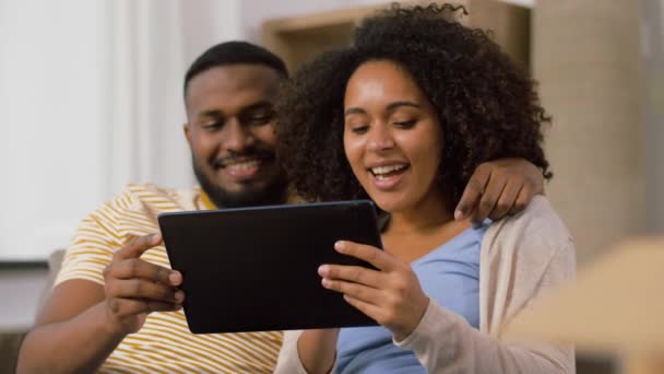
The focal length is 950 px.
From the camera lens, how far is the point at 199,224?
136 centimetres

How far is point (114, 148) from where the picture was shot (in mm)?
2576

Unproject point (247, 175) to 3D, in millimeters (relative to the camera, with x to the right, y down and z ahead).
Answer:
(-175, -24, 1977)

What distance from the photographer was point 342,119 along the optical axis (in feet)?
5.81

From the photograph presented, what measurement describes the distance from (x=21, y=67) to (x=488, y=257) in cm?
154

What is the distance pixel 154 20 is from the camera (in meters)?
2.67

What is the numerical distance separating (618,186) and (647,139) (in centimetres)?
26

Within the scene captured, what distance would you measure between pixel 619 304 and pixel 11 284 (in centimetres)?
211

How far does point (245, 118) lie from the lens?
6.53 ft

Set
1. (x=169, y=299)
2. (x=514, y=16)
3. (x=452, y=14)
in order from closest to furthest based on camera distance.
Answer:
1. (x=169, y=299)
2. (x=452, y=14)
3. (x=514, y=16)

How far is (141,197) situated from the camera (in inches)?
76.2

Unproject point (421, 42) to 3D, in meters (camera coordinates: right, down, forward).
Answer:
(0.15, -0.24, 1.60)

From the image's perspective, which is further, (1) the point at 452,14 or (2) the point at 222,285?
(1) the point at 452,14

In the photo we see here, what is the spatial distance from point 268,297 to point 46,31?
1427 mm

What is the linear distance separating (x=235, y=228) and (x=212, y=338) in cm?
50

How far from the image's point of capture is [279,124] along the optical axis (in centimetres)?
186

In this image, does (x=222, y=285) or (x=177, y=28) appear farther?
(x=177, y=28)

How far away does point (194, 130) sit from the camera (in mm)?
2027

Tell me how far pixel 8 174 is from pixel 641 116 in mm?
1602

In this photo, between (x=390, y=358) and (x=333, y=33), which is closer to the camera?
(x=390, y=358)

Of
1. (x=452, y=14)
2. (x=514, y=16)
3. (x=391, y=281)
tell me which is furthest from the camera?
(x=514, y=16)

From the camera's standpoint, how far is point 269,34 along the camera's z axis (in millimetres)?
2879

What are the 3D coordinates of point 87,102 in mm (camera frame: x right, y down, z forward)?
(-657, -228, 2570)
